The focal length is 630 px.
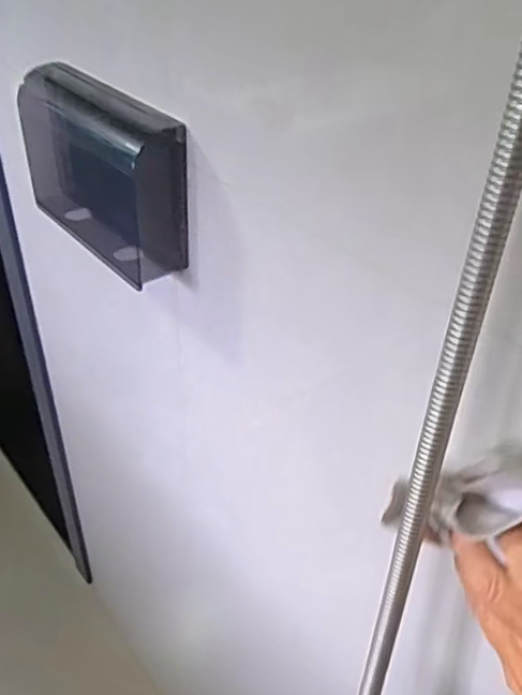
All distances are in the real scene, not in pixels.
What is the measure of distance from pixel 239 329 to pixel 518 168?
3.501ft

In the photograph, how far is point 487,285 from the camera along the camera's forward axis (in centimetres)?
26.3

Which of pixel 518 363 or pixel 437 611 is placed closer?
pixel 518 363

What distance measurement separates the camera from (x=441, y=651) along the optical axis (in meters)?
0.44

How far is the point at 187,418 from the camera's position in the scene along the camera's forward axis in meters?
1.31

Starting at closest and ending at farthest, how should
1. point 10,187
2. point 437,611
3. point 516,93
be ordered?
1. point 516,93
2. point 437,611
3. point 10,187

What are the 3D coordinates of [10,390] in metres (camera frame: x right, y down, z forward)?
(-0.668, 0.116, 1.652)

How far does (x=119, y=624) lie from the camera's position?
4.272 feet

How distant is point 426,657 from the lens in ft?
1.49

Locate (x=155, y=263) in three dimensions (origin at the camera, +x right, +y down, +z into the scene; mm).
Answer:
(-87, -70, 521)

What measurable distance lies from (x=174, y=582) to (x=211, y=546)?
0.11m

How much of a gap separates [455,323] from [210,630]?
1160mm

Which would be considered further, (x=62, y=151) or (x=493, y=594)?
(x=62, y=151)

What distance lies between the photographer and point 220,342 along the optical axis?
1282 millimetres

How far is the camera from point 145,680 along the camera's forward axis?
1248 millimetres

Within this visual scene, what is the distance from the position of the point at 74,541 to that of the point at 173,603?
0.24 metres

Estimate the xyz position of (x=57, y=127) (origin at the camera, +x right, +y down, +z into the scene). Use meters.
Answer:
(-0.184, -0.198, 0.568)

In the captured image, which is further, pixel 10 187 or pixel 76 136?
pixel 10 187

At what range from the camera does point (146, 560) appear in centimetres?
132.8

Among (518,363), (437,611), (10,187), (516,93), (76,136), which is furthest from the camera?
(10,187)

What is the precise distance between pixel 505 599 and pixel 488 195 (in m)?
0.20

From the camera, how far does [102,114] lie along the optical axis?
0.51m

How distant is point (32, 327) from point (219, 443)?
51.1 cm
